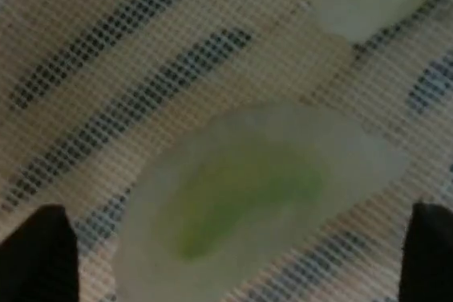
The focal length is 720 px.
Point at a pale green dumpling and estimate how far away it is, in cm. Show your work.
Position in the image: (281, 165)
Edge pixels: (188, 136), (275, 257)
Span in the image = sqrt((275 - 188)^2 + (257 - 136)^2) = 149 px
Actual span: about 2.4 cm
Depth = focal length * actual span / span in the image = 720 * 2.4 / 149 = 11.6 cm
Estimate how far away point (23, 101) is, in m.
0.12
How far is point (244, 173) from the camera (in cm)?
12.0
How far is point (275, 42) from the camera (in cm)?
12.0
